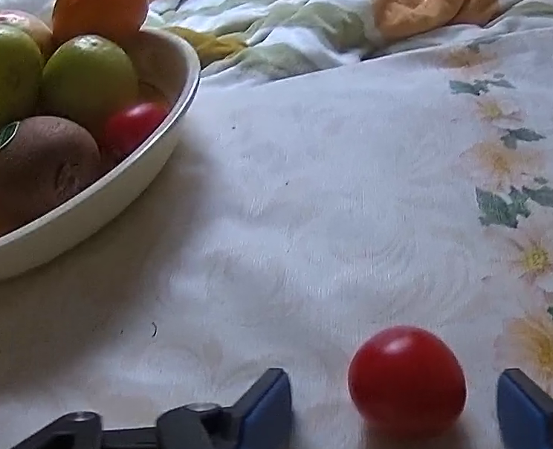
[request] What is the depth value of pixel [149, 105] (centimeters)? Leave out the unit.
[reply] 24
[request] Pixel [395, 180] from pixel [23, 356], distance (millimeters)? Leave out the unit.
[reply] 163
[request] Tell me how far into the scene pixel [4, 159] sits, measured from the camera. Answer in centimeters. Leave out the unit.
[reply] 21
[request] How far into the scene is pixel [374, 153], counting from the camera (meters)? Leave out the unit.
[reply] 0.24
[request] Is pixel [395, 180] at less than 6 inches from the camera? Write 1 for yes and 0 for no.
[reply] 0
